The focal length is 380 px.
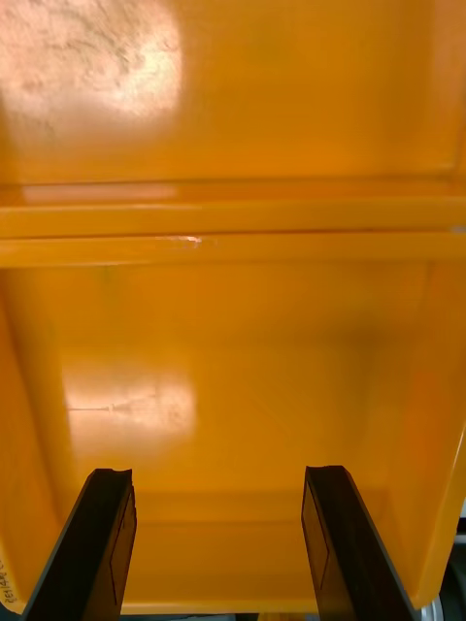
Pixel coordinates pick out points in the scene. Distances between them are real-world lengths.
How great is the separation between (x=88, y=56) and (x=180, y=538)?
0.381m

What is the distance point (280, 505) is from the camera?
0.343 meters

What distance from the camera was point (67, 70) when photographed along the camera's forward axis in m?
0.217

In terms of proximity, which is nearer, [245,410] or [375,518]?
[245,410]

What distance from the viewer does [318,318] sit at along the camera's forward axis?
27.4 centimetres

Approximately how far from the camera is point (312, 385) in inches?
11.62

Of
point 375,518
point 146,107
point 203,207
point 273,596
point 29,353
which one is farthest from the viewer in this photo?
point 375,518

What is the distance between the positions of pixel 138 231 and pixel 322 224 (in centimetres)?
9.0

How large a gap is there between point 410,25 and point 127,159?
0.177m

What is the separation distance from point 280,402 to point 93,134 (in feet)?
0.755

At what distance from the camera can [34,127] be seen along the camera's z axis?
0.228 m

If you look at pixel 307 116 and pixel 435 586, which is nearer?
pixel 307 116

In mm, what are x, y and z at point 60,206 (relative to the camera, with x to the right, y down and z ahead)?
(-79, -46, 183)

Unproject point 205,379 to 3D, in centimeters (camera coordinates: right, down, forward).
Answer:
(-1.4, 6.0, 29.4)

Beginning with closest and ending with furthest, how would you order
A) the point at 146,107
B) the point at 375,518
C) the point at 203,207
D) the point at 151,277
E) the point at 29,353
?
the point at 203,207 → the point at 146,107 → the point at 151,277 → the point at 29,353 → the point at 375,518

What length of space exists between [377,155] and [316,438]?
0.219 metres

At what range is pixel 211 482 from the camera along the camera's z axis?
333 mm

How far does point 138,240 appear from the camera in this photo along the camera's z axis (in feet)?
0.619

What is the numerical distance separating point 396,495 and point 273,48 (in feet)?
1.157

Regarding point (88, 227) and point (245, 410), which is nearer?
point (88, 227)

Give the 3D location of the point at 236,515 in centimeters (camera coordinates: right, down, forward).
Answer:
(1.2, 19.8, 34.9)

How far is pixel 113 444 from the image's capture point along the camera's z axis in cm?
31.8

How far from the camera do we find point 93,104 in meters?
0.224
